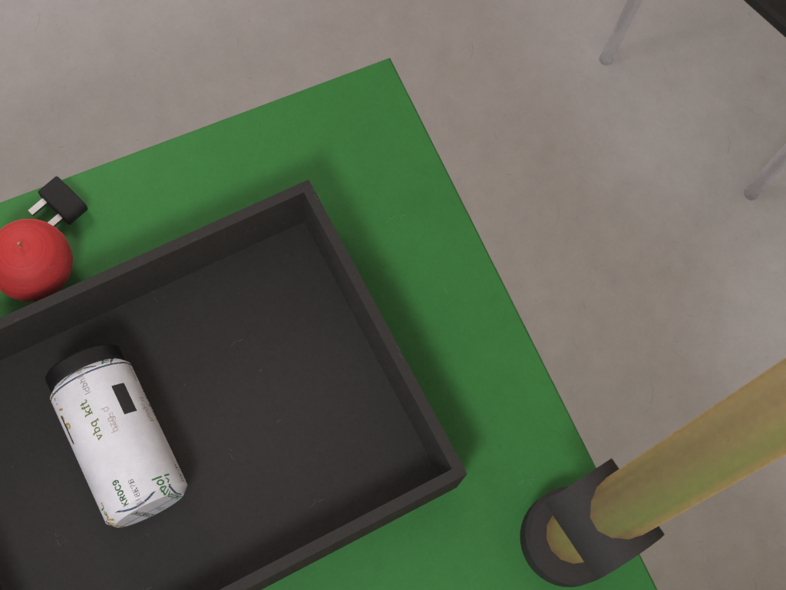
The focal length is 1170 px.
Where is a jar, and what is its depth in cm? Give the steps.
Pixel: (114, 435)
Edge pixels: (75, 353), (152, 515)
Size in the image = sqrt((152 - 75)**2 + (515 - 353)**2) = 179 px
Physical size ~ 15.3 cm
Depth = focal length * physical size / size in the image = 1170 * 15.3 / 179 = 100.0 cm
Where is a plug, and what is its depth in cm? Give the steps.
Pixel: (60, 202)
Edge pixels: (39, 190), (71, 222)
Size in the image = sqrt((71 - 39)**2 + (222 - 190)**2) = 45 px
Physical size ~ 4.4 cm
Depth = focal length * physical size / size in the image = 1170 * 4.4 / 45 = 114.4 cm
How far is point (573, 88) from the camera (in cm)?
225.8
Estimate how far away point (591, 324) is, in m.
2.11
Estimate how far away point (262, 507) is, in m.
1.04
